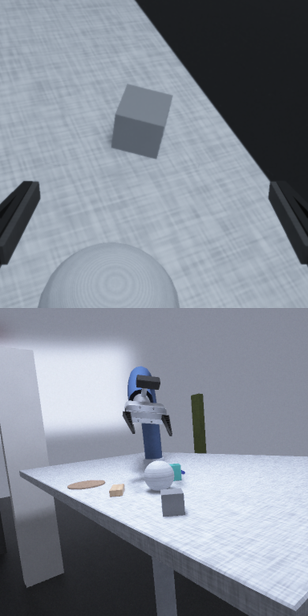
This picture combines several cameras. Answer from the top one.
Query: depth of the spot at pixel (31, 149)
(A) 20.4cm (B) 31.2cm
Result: B
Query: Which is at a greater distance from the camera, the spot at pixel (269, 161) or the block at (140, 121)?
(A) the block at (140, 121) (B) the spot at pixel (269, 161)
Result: B
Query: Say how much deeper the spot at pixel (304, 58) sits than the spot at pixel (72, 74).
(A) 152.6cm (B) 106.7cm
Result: A
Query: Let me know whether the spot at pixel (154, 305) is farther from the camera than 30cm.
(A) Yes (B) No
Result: B
